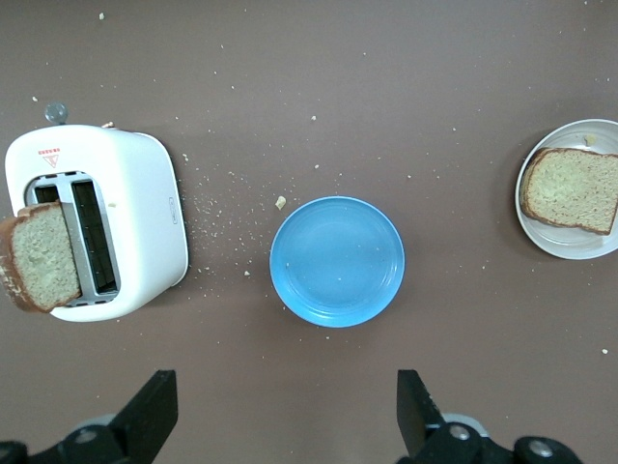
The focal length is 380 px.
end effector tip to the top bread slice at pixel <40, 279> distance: 33.4 centimeters.
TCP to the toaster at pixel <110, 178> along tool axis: 24.6 centimeters.
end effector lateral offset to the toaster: Left 20.7 centimeters.
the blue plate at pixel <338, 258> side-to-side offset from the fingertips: Right 4.9 centimeters.
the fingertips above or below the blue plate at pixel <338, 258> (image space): Below.
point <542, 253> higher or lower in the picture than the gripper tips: Higher.
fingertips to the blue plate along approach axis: 40.2 centimeters.
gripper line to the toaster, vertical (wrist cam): Up 10.3 centimeters.
